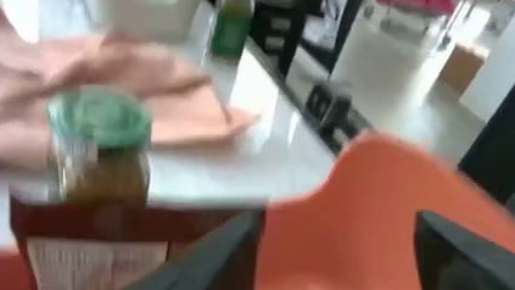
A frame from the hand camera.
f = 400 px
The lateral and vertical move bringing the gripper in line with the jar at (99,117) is 109 mm to the left and 11 mm up.
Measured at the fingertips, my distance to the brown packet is 84 mm.
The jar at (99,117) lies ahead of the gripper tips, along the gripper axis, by 88 mm.
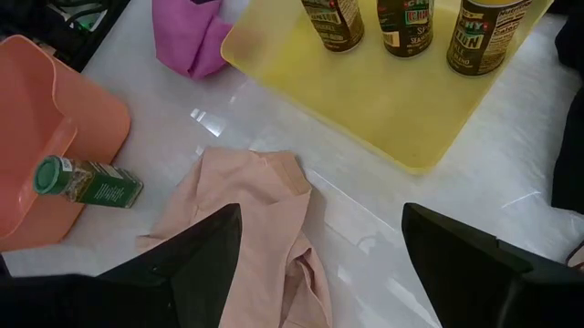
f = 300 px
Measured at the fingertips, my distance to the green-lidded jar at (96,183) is 347 mm.
